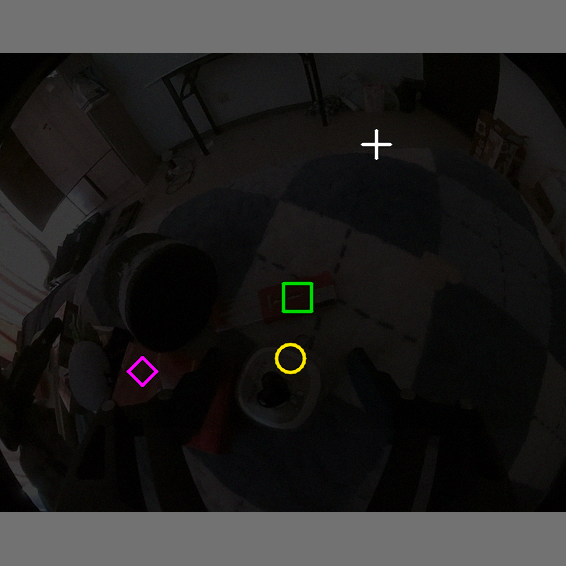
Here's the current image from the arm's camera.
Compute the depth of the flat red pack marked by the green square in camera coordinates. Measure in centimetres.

15.7 cm

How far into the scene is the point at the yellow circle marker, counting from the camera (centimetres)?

12.4 cm

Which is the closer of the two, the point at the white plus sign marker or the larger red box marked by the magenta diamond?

the larger red box marked by the magenta diamond

